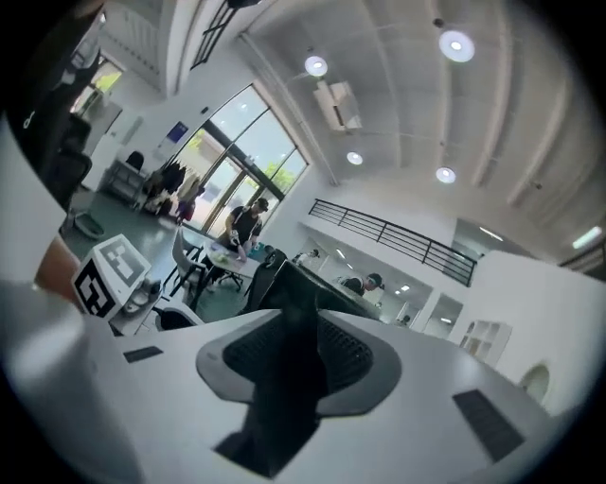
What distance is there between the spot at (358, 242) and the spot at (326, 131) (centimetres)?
About 412.9 centimetres, straight-line.
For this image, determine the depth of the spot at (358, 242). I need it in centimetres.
Looks like 449.1 centimetres.
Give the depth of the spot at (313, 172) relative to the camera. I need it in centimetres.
The depth is 539.5 centimetres.
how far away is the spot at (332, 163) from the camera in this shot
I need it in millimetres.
The depth is 5324 millimetres.
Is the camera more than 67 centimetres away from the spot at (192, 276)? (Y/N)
Y.
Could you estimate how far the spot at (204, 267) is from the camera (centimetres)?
About 119.7 centimetres.
